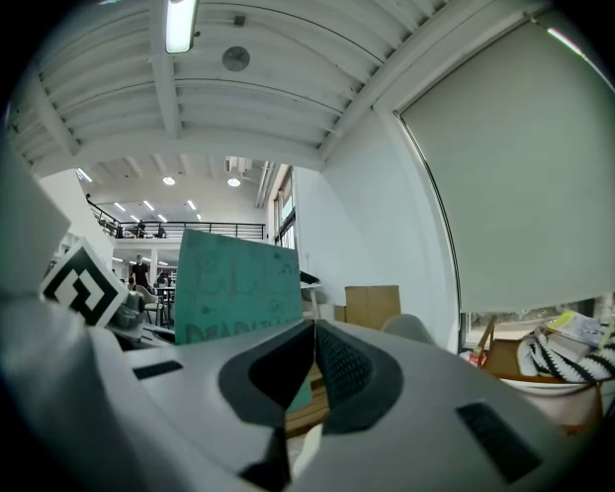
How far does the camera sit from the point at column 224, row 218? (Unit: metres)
6.435
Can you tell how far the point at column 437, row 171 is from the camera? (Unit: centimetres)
84.7
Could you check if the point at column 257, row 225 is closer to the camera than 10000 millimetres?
yes
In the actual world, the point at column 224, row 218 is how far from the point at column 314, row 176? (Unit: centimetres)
571.2
